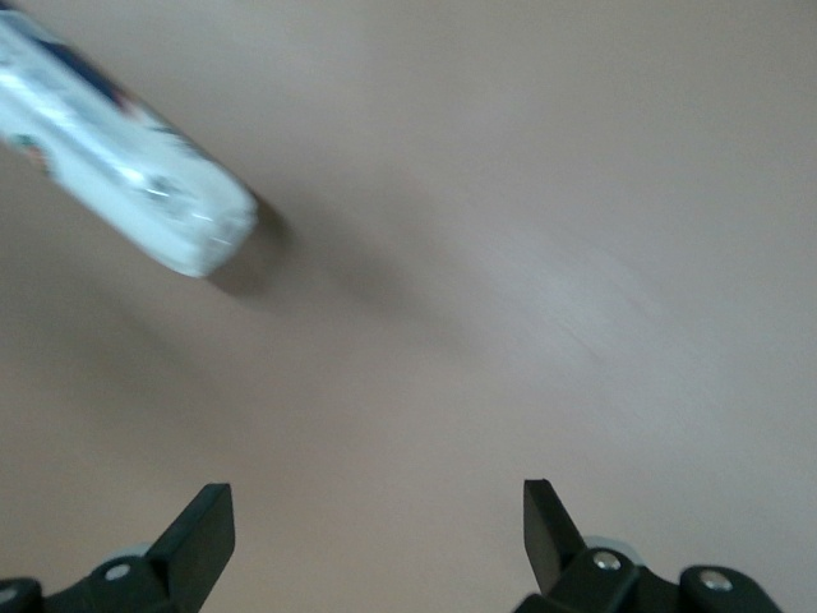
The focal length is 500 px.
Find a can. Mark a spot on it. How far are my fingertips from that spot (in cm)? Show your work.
Where the fingertips would meet: at (378, 488), depth ≈ 16.4 cm
Can: at (121, 166), depth ≈ 30.8 cm
Forward = object depth - fingertip depth = 30.8 - 16.4 = 14.4 cm
Right of the fingertips ≈ -17.1 cm
Down from the fingertips ≈ -14.9 cm
Total distance = sqrt(forward^2 + right^2 + down^2) = sqrt(14.4^2 + (-17.1)^2 + (-14.9)^2) = 26.9 cm
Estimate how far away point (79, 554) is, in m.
0.420
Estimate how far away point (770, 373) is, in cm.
35.7
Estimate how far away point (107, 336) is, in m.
0.392
